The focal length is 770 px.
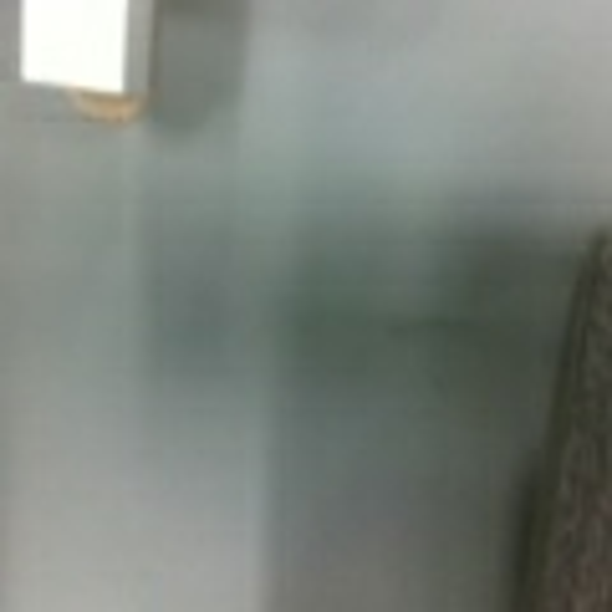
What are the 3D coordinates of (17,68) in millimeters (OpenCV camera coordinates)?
(-89, -75, 225)

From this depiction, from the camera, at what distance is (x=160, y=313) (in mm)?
242

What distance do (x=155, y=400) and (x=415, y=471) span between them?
0.289 feet

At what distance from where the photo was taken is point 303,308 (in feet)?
0.796

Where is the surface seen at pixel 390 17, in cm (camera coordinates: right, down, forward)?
(1.7, -8.9, 22.3)

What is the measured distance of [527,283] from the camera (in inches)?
9.55

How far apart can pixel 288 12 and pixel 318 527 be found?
16.0cm

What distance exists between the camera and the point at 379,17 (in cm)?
22.3

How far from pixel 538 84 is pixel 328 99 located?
0.061 meters

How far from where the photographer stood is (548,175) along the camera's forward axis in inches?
9.22

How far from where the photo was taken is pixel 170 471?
0.251 m

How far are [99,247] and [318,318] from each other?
0.232 ft

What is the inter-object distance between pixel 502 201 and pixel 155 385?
4.83 inches

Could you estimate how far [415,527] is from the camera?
258 mm

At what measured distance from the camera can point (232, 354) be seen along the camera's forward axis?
0.245 metres

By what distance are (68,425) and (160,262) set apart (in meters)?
0.061

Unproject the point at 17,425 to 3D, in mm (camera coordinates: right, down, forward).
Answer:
(-99, 30, 248)

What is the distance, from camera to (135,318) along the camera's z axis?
24.3cm
